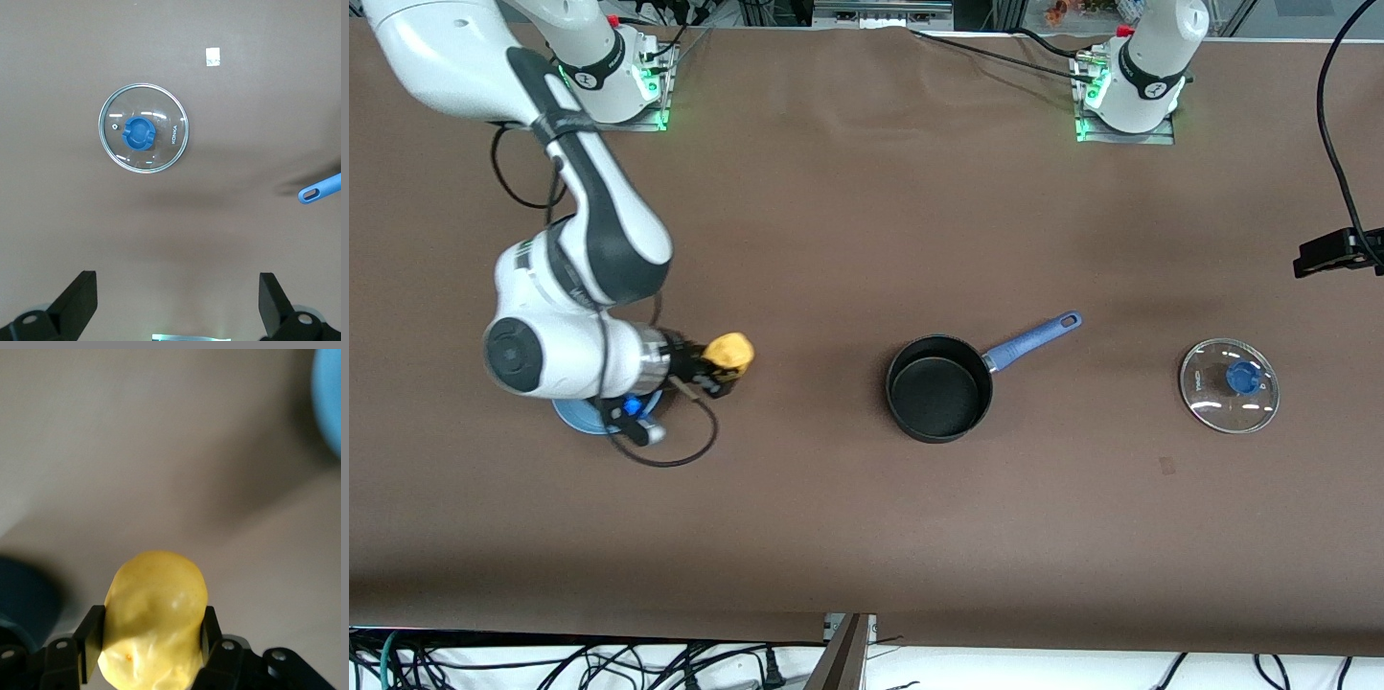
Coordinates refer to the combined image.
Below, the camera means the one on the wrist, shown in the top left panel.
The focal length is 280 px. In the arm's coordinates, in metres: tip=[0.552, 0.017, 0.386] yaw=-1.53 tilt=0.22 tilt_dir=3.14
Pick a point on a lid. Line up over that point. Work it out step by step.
Lid: pixel (143, 128)
Spot straight below the gripper: (192, 143)
Gap right in the image ≈ -0.085 m
Gap up in the image ≈ 0.040 m
Image right, in the arm's axes = (cos(yaw), sin(yaw)) = (cos(-1.53), sin(-1.53)) = (0.041, -0.999)
Image up, in the arm's axes = (-sin(yaw), cos(yaw)) = (0.999, 0.041)
Move = gap right × image right + gap up × image up = -0.085 × (0.041, -0.999) + 0.040 × (0.999, 0.041) = (0.036, 0.087) m
New position = tip + move = (0.552, 0.017) + (0.036, 0.087) = (0.588, 0.104) m
Length of the move = √(0.036² + 0.087²) = 0.094 m
Lined up before moving (within 0.02 m)? 0.094 ≥ 0.02, so no
